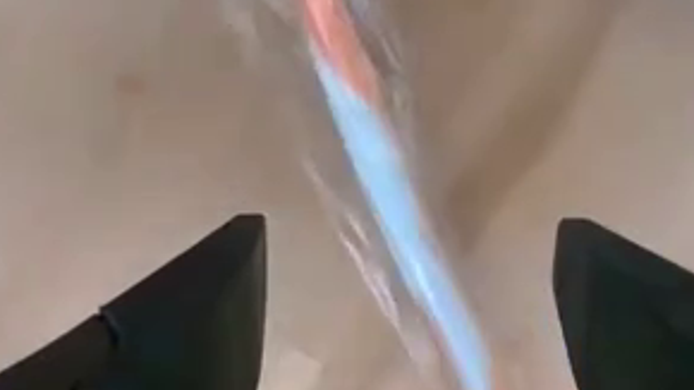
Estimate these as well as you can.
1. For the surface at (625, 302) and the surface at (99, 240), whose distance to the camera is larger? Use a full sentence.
For the surface at (625, 302) versus the surface at (99, 240), the deeper object is the surface at (99, 240).
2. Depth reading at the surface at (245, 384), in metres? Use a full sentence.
The surface at (245, 384) is at a depth of 0.094m.
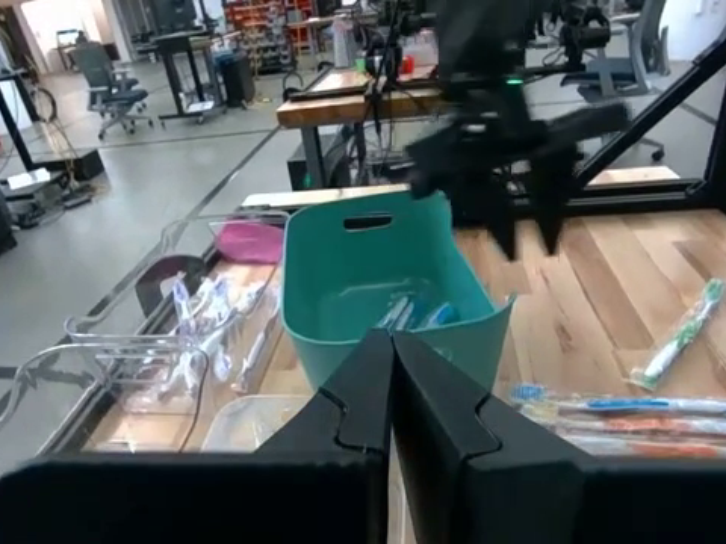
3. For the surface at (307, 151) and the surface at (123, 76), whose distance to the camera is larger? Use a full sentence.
For the surface at (307, 151) versus the surface at (123, 76), the deeper object is the surface at (123, 76).
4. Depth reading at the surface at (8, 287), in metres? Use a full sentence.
The surface at (8, 287) is at a depth of 2.704m.
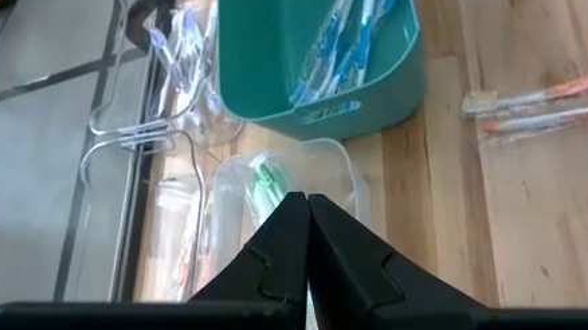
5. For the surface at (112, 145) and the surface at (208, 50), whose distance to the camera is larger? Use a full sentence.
For the surface at (112, 145) versus the surface at (208, 50), the deeper object is the surface at (208, 50).
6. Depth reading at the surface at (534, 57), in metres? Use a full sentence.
The surface at (534, 57) is at a depth of 0.416m.
